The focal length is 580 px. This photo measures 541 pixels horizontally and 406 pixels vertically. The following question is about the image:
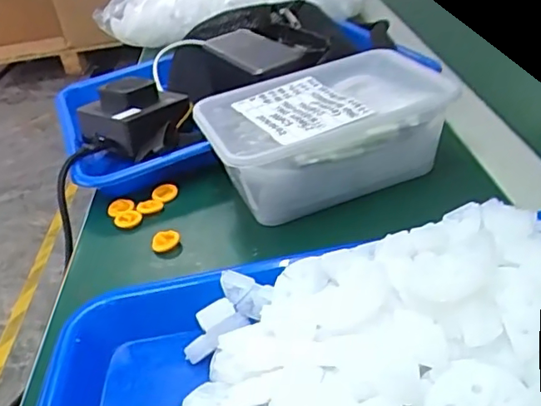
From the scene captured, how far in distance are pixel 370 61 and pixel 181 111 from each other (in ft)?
0.563

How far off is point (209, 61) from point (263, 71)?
0.115m

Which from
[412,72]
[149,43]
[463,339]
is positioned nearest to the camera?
[463,339]

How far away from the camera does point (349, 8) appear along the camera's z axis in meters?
0.737

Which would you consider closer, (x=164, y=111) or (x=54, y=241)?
(x=164, y=111)

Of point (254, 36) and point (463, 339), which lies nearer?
point (463, 339)

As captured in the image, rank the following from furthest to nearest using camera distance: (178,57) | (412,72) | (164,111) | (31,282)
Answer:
(31,282) > (178,57) > (164,111) > (412,72)

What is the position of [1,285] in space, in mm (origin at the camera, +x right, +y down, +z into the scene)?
(-723, 222, 1556)

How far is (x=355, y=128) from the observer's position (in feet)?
1.224

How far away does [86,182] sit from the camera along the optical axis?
44.4cm

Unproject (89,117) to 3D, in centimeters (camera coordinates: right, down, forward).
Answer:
(-15.9, -7.5, 50.8)

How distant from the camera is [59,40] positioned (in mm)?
2618

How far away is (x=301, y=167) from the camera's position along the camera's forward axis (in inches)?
14.79

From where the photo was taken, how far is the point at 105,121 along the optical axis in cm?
49.6

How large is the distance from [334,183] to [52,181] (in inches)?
68.42

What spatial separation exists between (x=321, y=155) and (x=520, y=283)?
174 mm

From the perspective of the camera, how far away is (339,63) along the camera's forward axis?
45.7 centimetres

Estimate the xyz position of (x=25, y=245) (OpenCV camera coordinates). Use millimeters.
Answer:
(-680, 117, 1606)

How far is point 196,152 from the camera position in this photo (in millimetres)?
454

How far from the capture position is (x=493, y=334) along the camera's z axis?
0.735ft

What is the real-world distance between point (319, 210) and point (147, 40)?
46.8cm

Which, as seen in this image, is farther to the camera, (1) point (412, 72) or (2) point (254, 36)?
(2) point (254, 36)

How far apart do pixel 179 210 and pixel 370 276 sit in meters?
0.222
